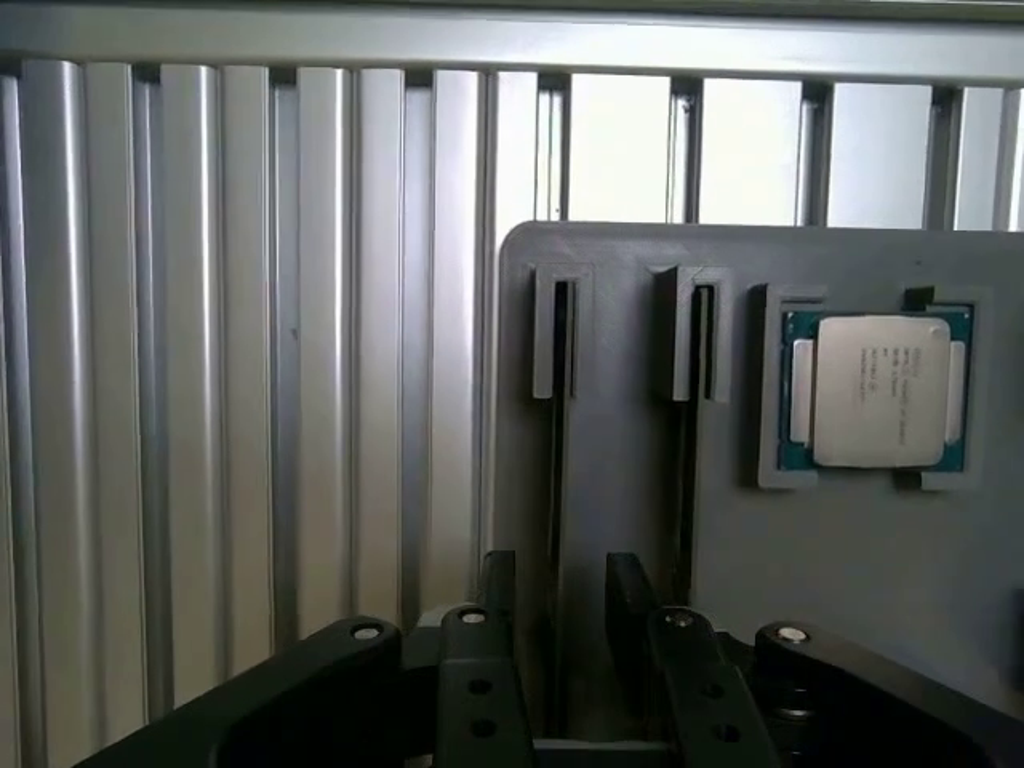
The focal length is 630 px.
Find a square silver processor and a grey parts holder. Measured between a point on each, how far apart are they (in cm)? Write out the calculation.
Square silver processor: at (884, 364), depth ~ 17.2 cm
Grey parts holder: at (637, 335), depth ~ 18.4 cm
Difference across the image ~ 6.6 cm
Depth difference = 18.4 - 17.2 = 1.2 cm
Total distance = sqrt(difference across the image**2 + depth difference**2) = sqrt(6.6**2 + 1.2**2) = 6.7 cm
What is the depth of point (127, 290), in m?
0.19
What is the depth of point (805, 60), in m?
0.19
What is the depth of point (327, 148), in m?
0.19
